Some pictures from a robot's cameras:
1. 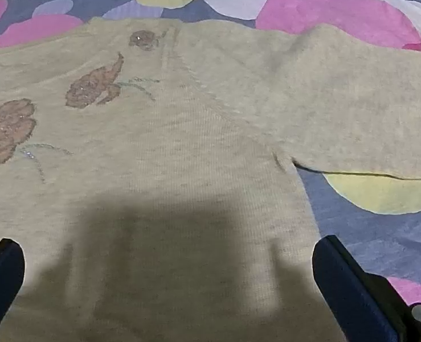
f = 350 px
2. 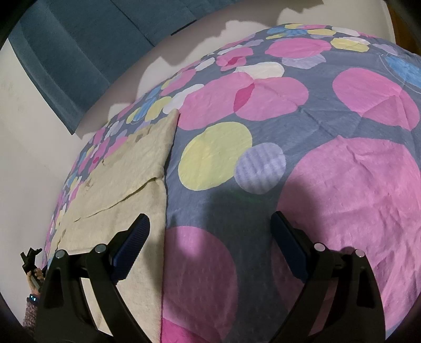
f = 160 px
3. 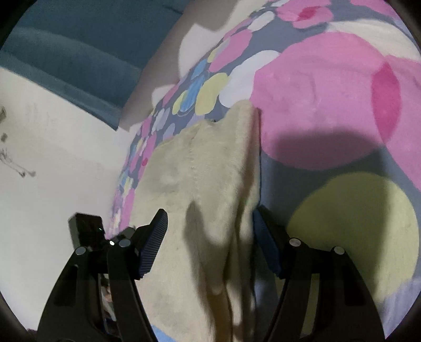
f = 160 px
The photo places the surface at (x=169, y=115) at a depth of 0.457 m.
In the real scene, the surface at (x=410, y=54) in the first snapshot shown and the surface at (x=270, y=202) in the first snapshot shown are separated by 0.200 m, point to point.
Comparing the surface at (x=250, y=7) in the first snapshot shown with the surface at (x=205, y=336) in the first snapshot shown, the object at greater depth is the surface at (x=250, y=7) in the first snapshot shown.
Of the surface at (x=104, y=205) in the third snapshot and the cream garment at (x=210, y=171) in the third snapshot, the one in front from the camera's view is the cream garment at (x=210, y=171) in the third snapshot.
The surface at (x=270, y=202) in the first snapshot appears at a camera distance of 0.183 m.
